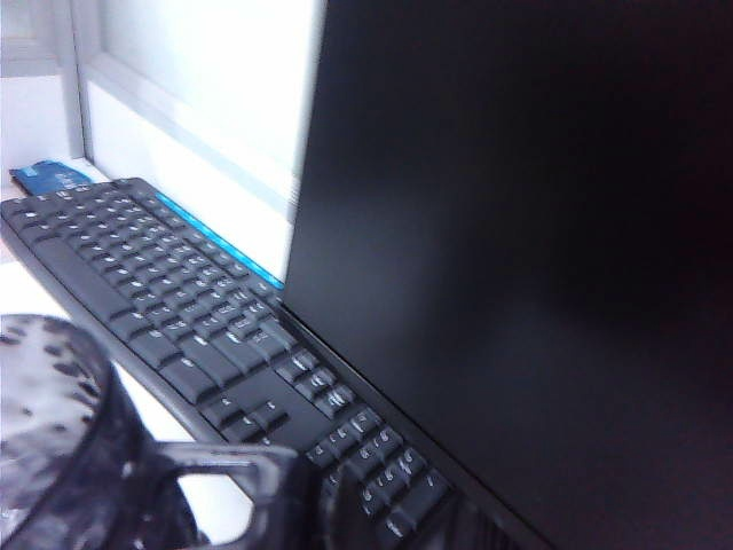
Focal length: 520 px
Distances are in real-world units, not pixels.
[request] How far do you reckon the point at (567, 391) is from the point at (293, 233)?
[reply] about 0.150 m
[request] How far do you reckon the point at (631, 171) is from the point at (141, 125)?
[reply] about 0.503 m
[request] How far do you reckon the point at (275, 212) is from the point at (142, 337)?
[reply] about 0.144 m
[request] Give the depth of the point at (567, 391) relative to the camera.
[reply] about 0.184 m
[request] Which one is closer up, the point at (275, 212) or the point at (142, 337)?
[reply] the point at (142, 337)
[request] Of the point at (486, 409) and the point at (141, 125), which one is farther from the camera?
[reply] the point at (141, 125)
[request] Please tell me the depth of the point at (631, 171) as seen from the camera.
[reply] about 0.147 m
